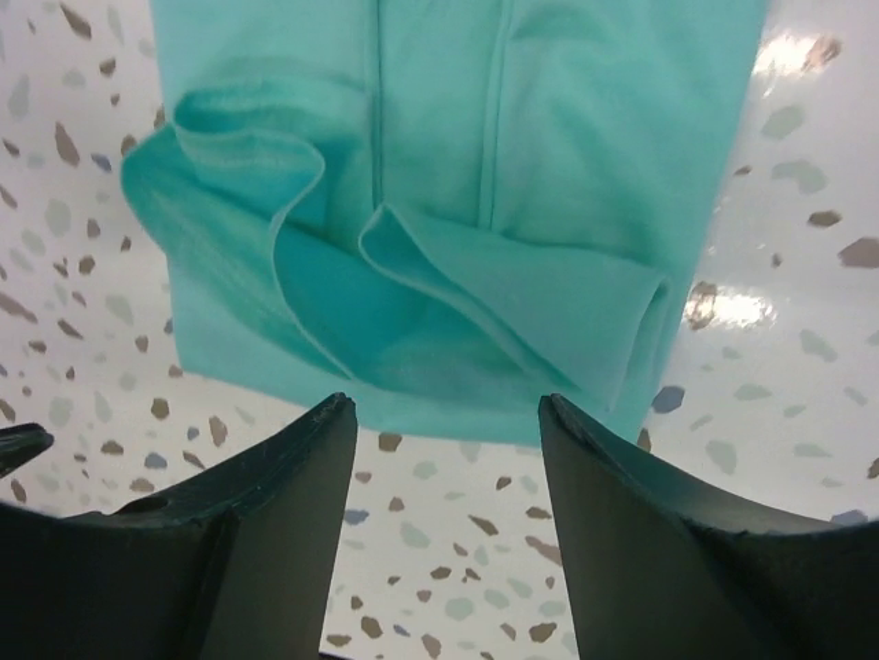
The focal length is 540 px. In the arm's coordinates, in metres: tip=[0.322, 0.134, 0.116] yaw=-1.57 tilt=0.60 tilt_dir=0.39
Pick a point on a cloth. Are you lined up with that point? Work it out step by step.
Cloth: at (523, 226)
Where the gripper would land if it went straight down: (481, 345)
Error right in the picture ≈ 0.008 m
Error up in the picture ≈ 0.038 m
Picture right, in the arm's axes = (cos(yaw), sin(yaw)) = (cos(-1.57), sin(-1.57)) = (0.001, -1.000)
Picture up, in the arm's axes = (-sin(yaw), cos(yaw)) = (1.000, 0.001)
Move = error right × picture right + error up × picture up = 0.008 × (0.001, -1.000) + 0.038 × (1.000, 0.001) = (0.038, -0.008) m
New position = tip + move = (0.322, 0.134) + (0.038, -0.008) = (0.360, 0.126) m
Length of the move = √(0.038² + (-0.008)²) = 0.039 m
Lined up (within 0.02 m)? 0.039 ≥ 0.02, so no
